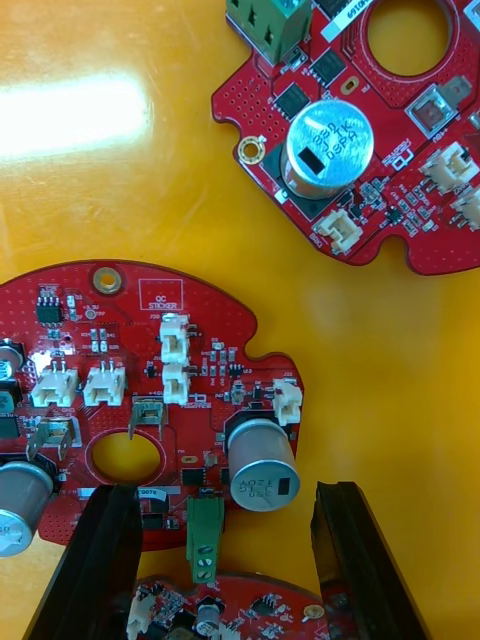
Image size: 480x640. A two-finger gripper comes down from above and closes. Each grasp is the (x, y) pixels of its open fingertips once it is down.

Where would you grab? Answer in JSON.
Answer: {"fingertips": [[200, 414], [326, 446]]}

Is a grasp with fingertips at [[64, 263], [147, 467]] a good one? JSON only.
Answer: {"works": true}

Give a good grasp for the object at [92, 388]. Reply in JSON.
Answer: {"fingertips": [[74, 329], [94, 432]]}

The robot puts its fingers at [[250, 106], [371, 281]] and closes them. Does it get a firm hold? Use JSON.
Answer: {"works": true}

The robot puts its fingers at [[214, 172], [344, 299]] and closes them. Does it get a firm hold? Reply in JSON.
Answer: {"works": false, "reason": "slips"}

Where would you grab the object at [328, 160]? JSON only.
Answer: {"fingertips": [[258, 241], [407, 118]]}

